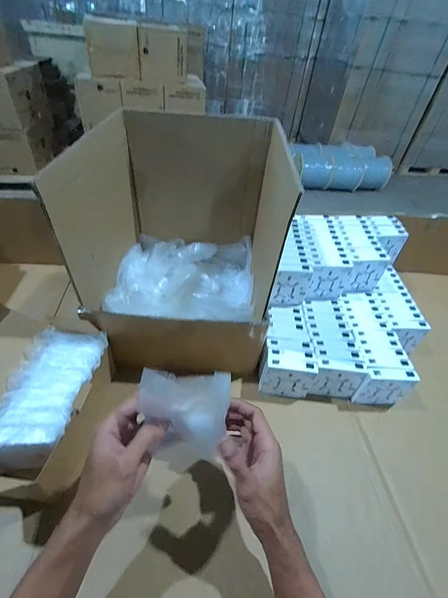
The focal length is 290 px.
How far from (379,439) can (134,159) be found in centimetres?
68.0

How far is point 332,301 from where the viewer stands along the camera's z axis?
24.39 inches

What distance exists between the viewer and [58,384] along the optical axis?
415 millimetres

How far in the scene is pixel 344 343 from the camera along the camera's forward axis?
54.0 centimetres

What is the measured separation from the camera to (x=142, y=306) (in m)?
0.538

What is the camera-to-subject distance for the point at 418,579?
1.243 ft

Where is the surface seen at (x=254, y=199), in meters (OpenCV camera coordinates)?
(0.068, -0.221, 0.630)

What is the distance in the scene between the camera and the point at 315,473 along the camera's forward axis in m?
0.470

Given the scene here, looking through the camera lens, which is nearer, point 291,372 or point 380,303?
point 291,372

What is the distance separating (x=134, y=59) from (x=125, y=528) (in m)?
2.752

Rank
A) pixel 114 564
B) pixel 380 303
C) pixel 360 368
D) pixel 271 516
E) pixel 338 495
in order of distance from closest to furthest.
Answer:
pixel 271 516 < pixel 114 564 < pixel 338 495 < pixel 360 368 < pixel 380 303

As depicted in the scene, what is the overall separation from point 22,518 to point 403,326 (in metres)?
0.697

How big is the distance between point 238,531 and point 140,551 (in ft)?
0.415

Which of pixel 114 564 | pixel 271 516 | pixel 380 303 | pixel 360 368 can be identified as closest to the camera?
pixel 271 516

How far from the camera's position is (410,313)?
0.615m

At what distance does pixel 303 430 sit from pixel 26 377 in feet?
1.480

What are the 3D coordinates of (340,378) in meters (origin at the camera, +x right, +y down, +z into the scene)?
(0.206, 0.140, 0.519)

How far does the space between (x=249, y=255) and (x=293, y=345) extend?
26.9 centimetres

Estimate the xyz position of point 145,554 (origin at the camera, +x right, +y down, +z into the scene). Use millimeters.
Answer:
(-99, 319, 370)

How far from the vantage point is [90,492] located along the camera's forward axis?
26.9 centimetres

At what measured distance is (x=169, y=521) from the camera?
0.395m

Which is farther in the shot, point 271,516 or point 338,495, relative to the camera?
point 338,495
